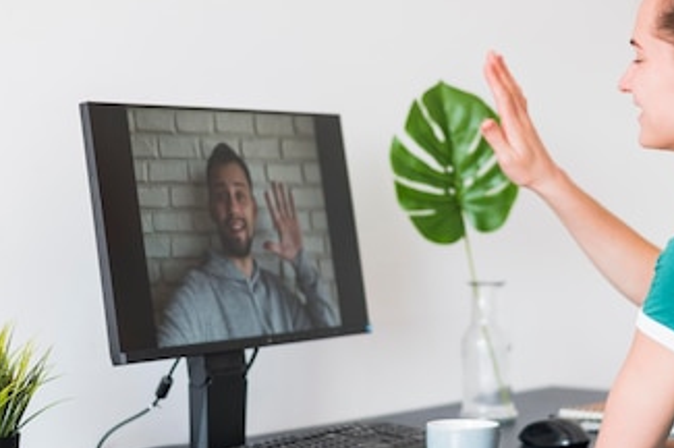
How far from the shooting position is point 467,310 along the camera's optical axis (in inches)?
119

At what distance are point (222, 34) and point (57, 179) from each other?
394 millimetres

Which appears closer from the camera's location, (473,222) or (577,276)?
(473,222)

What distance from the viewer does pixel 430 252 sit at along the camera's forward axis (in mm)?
2933

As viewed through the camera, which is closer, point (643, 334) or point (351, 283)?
point (643, 334)

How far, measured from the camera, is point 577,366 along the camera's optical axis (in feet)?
10.8

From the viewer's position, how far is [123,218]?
6.67 feet

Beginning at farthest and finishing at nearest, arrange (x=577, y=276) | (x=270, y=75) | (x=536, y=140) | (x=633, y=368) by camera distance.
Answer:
(x=577, y=276)
(x=270, y=75)
(x=536, y=140)
(x=633, y=368)

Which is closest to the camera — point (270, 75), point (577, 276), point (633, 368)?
point (633, 368)

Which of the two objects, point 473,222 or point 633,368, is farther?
point 473,222

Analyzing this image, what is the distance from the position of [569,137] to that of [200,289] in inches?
51.8

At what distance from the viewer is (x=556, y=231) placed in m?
3.18

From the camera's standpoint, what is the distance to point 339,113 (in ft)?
9.06

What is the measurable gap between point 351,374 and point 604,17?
40.0 inches

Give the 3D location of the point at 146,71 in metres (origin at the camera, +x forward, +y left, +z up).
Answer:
(2.44, 0.28, 0.23)

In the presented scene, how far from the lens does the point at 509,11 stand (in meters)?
3.10

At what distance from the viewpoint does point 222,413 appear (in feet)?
7.10

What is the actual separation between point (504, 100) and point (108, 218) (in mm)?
563

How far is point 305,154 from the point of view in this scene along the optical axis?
2.34 m

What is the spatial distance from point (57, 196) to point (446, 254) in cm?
88

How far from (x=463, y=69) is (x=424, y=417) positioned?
27.4 inches

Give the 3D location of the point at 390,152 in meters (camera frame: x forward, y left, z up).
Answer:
(2.61, -0.09, 0.12)

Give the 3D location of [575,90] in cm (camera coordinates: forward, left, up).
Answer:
(325, -48, 27)
